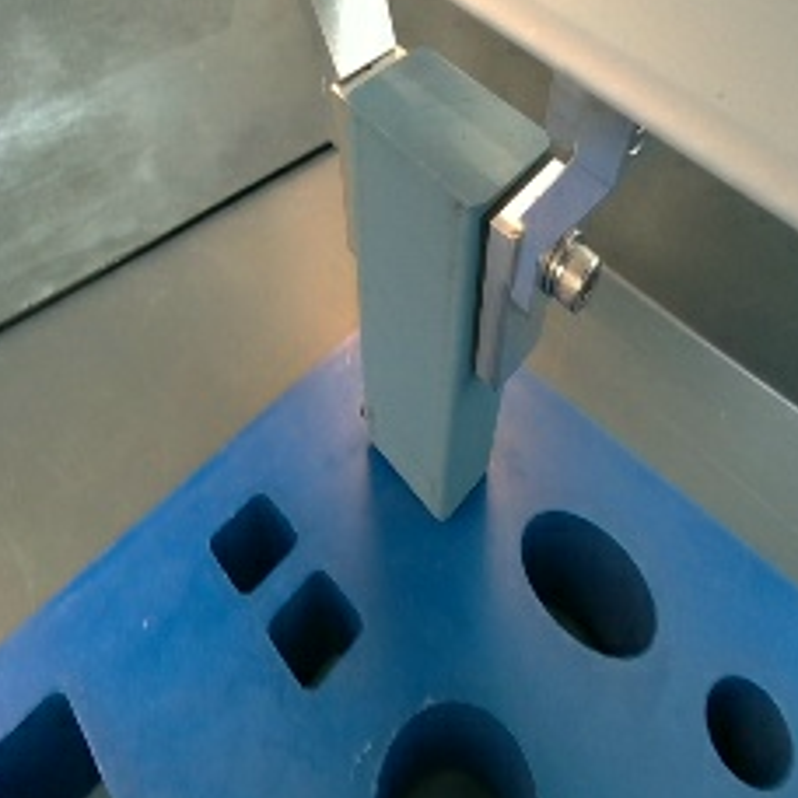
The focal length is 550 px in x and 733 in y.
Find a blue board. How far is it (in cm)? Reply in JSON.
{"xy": [285, 645], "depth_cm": 17.5}
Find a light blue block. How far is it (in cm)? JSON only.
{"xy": [428, 152], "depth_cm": 11.0}
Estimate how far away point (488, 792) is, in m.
0.184
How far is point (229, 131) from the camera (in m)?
0.373
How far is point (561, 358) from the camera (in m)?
0.294
